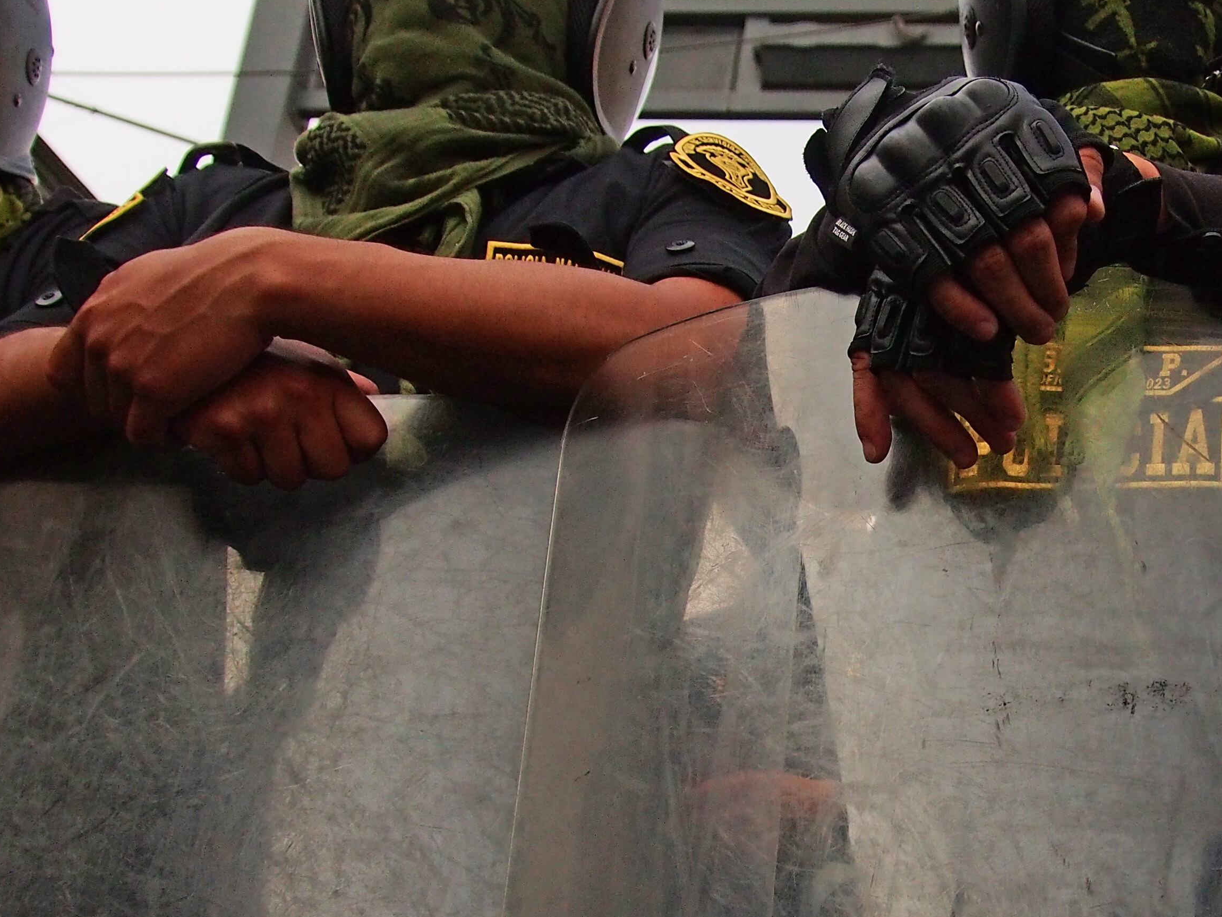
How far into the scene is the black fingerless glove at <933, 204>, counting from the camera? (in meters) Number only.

1.62

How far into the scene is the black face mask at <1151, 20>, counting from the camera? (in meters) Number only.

2.24

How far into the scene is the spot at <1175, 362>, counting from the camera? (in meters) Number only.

1.60

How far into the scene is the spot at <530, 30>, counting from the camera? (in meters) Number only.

2.43

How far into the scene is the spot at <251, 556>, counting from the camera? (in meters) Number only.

1.77

